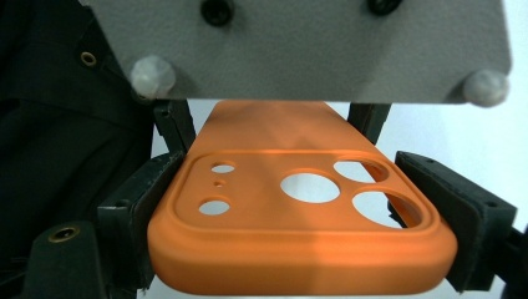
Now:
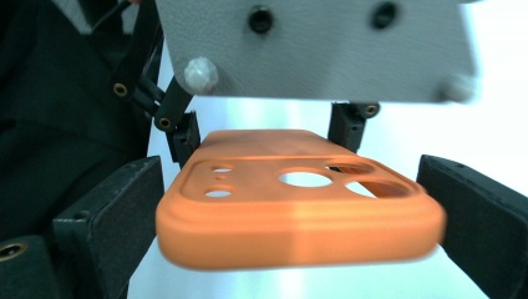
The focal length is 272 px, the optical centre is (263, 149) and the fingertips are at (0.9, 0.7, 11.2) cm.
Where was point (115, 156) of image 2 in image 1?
[124, 134]
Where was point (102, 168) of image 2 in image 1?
[111, 147]
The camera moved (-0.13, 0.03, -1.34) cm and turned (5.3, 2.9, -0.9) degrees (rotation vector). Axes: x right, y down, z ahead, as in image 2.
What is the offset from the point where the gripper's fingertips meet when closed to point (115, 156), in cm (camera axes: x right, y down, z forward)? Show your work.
Match in image 1: (124, 134)
Lens distortion: small, but there's too little parallax to triangulate reliably
Depth ≈ 27.2 cm
Right of the camera ≈ -15.0 cm
Down from the camera ≈ 0.7 cm
From the fingertips = (right, down, depth) - fingertips = (-15.0, 0.7, 27.2) - (0.9, 0.7, 11.2) = (-15.9, 0.0, 16.0) cm
Between the fingers? no
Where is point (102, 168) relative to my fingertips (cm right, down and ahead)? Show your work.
Match in image 1: (111, 147)
Lens distortion: small
Corrected for the turn = (111, 147) rotated by (-5.3, -2.9, 0.9) degrees = (92, 170)
Disparity in x = 92 - 102 = -10 px
Pixels from centre = 92 - 263 = -171 px
Depth = (focal length * move right - pixels from centre * move ahead) / disparity = (272 * (-0.13) - (-171) * (-1.34)) / (-10) = (-35.36 - 229.14) / (-10) = -264.5 / (-10) = 26.4 cm
Right of the camera ≈ -15.8 cm
Down from the camera ≈ 1.9 cm
From the fingertips = (right, down, depth) - fingertips = (-15.8, 1.9, 26.4) - (0.9, 0.7, 11.2) = (-16.7, 1.2, 15.2) cm
Between the fingers? no
